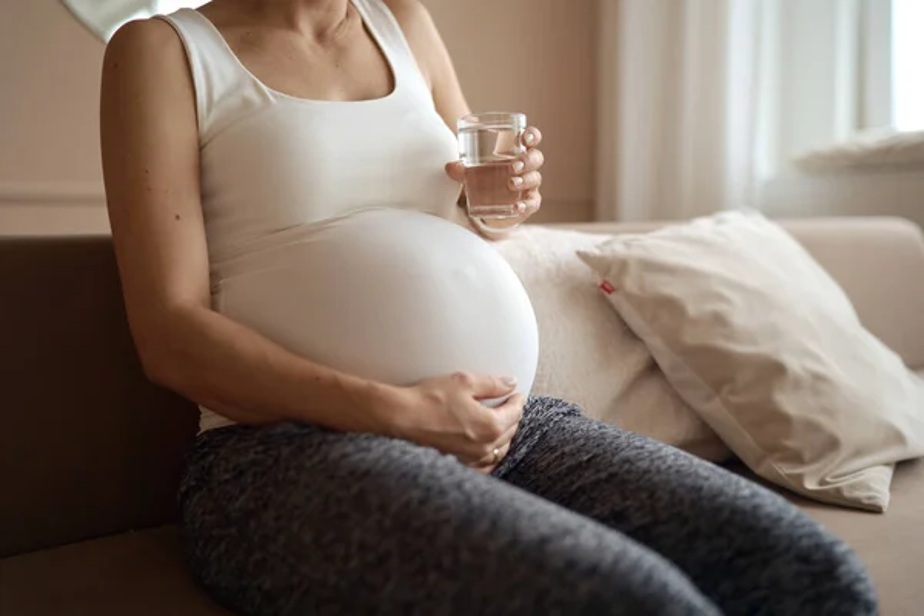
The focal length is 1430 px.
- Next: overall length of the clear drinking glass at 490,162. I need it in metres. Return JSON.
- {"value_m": 0.105}
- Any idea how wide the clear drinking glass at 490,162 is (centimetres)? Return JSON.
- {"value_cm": 5.6}
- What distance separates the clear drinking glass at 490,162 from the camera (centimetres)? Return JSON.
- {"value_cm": 141.5}
